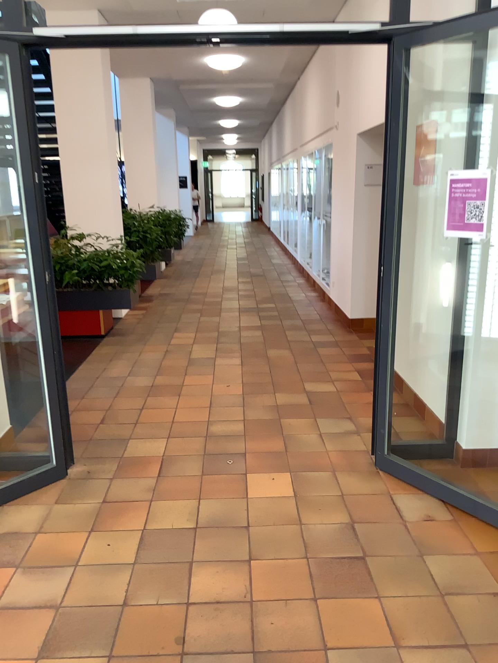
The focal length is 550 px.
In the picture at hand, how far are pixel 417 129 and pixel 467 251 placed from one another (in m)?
1.29

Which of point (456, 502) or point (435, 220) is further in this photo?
point (435, 220)

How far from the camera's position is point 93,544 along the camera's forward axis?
2.53m

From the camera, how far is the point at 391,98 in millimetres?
2807

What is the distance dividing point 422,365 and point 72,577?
2.71 metres

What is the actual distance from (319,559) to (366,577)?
212 mm

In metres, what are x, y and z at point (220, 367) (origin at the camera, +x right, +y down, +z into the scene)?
(-0.24, 0.38, 4.84)

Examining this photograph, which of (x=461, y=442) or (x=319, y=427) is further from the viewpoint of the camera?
(x=319, y=427)

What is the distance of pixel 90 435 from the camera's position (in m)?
3.62

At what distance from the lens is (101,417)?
3.90 metres

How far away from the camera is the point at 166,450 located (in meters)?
3.40

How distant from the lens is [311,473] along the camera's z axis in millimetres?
3113

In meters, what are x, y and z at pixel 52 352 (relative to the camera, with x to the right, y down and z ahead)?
(-1.11, 0.16, 3.12)

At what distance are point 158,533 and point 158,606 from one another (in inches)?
18.3

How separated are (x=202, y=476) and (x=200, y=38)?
90.5 inches

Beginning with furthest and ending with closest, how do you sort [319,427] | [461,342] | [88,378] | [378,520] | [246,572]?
1. [88,378]
2. [319,427]
3. [461,342]
4. [378,520]
5. [246,572]

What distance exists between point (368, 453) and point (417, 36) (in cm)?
225

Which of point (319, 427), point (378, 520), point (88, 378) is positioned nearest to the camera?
point (378, 520)

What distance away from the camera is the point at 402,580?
2.27m

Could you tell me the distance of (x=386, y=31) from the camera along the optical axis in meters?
2.70

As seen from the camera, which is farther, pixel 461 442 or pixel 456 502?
pixel 461 442

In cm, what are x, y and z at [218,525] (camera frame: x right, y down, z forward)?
(-14, 97, 266)

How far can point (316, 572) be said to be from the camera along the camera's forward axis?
7.60 feet
